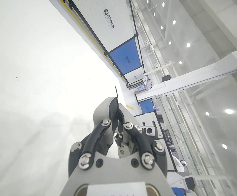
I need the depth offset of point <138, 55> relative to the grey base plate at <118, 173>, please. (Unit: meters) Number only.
2.61

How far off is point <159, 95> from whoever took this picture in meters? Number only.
3.89

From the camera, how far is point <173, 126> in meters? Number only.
4.70

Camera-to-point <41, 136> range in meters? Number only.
0.14

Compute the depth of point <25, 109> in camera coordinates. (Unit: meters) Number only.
0.13

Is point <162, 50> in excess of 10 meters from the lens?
no

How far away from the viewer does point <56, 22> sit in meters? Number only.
0.25

